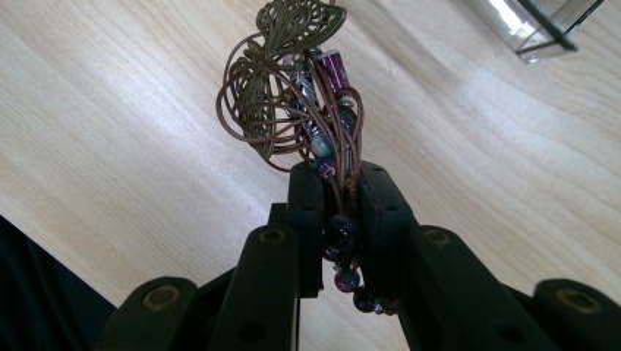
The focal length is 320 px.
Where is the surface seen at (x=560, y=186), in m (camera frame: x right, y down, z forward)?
(0.141, 0.006, 0.179)

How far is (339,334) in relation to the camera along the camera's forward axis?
7.78 inches

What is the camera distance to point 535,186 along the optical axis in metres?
0.179

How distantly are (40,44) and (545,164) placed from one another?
289 millimetres

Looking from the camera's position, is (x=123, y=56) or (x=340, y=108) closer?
(x=340, y=108)

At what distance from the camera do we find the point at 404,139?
0.177 m

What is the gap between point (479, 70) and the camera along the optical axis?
171 mm

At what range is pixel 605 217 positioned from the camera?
0.180m

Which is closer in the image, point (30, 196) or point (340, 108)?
point (340, 108)

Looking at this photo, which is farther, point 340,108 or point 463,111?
point 463,111

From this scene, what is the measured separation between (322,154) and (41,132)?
182 mm

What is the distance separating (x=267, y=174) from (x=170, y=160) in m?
0.056

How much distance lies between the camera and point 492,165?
0.178 m

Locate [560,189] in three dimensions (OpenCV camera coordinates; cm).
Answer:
(14.2, 0.8, 17.9)

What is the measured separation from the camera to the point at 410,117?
0.576ft

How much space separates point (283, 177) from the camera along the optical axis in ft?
0.600

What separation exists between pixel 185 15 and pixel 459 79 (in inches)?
5.98
